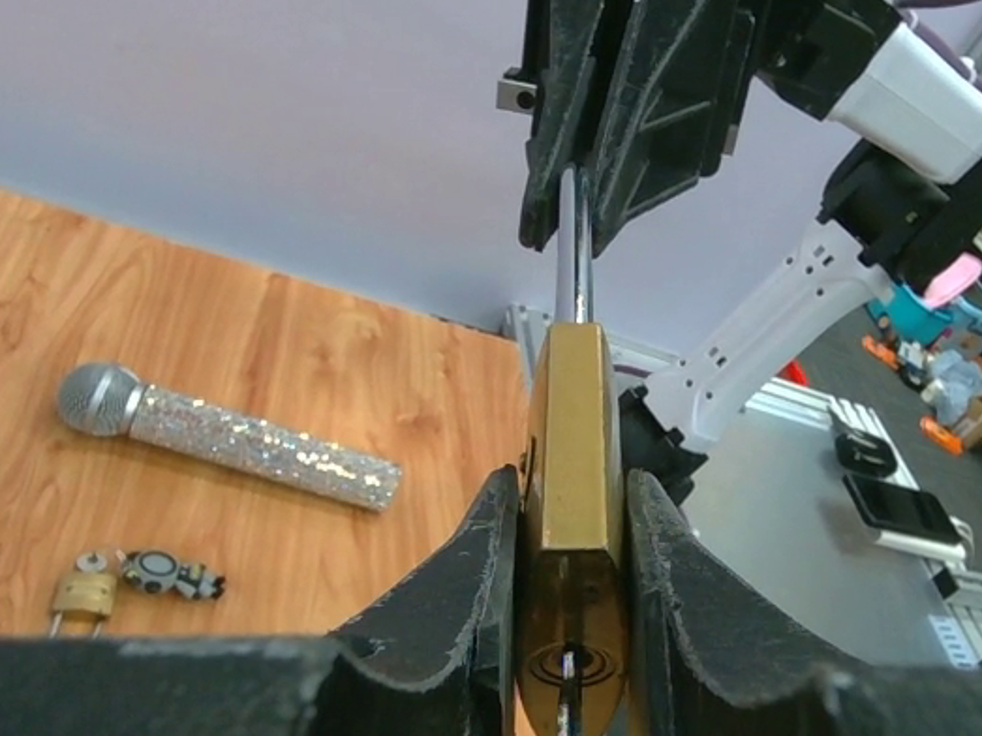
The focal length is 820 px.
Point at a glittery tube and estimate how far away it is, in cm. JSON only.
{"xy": [188, 425], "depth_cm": 55.8}
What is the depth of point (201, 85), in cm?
71.5
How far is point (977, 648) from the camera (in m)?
0.886
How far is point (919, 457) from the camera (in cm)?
313.3
